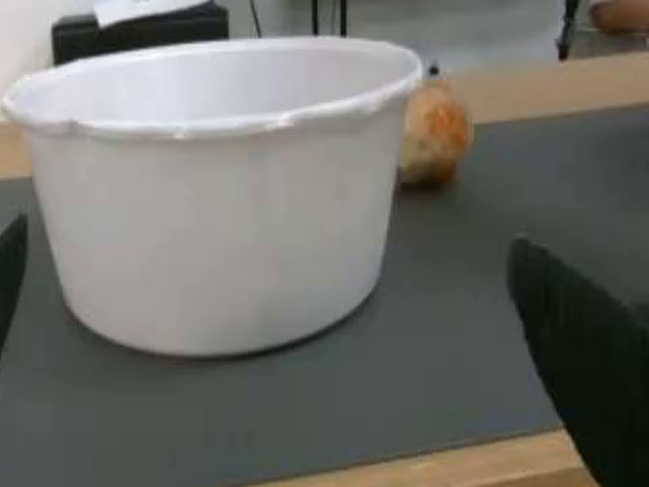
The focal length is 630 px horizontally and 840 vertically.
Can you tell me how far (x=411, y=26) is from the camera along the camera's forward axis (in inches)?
125.63

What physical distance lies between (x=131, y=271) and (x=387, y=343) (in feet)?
0.43

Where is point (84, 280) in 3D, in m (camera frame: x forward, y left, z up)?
(0.288, 0.116, -0.013)

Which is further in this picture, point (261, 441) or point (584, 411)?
point (261, 441)

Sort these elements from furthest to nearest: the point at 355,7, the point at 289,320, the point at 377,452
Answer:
the point at 355,7 → the point at 289,320 → the point at 377,452

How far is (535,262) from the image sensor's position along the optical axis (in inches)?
4.97

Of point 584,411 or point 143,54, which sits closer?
point 584,411

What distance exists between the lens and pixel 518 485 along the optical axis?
0.26 metres

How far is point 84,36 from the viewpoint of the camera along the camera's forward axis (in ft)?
2.11

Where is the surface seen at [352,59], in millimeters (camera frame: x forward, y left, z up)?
(403, -16, 87)

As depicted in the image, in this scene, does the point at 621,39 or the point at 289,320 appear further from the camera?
the point at 621,39

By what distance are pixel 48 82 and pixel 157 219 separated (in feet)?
0.52

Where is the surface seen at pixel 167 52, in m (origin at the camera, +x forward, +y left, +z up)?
(0.437, 0.113, 0.104)

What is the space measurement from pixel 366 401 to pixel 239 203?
88 millimetres

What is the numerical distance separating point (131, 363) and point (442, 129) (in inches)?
10.80

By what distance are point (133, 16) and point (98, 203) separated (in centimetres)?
44.3

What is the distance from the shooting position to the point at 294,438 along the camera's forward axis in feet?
0.87

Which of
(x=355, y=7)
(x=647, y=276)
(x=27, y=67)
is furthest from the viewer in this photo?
(x=355, y=7)

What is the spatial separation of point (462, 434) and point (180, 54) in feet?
0.92

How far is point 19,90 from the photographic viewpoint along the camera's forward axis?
12.97 inches

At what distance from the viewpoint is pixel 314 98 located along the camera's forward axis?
1.398ft

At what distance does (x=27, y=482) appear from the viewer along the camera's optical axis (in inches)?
9.16

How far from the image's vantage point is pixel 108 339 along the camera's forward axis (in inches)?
12.52
